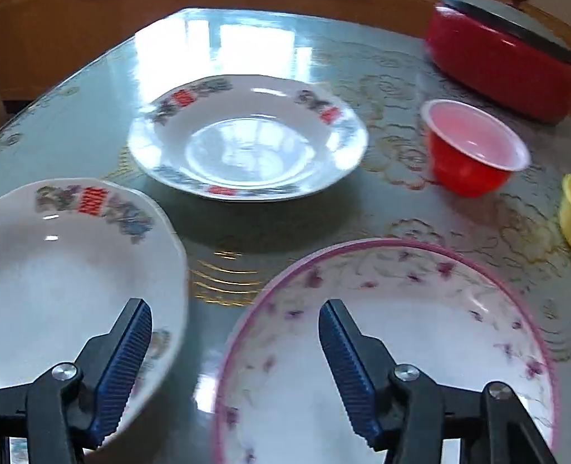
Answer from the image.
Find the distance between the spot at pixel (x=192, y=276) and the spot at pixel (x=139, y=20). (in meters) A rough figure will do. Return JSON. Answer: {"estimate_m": 1.64}
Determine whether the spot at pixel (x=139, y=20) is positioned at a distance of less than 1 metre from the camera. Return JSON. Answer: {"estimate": false}
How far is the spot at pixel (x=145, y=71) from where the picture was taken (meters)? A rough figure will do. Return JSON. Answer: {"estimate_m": 0.43}
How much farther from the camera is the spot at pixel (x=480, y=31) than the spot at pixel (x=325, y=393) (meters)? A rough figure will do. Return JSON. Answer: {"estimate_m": 0.25}
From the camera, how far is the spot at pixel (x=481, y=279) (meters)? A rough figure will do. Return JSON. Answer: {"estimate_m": 0.19}
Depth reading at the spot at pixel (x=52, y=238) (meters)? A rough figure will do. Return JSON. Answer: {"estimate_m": 0.20}
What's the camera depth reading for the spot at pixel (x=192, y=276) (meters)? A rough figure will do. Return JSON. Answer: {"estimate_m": 0.21}
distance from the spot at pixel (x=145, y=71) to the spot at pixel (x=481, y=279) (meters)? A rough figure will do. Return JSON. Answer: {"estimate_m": 0.48}
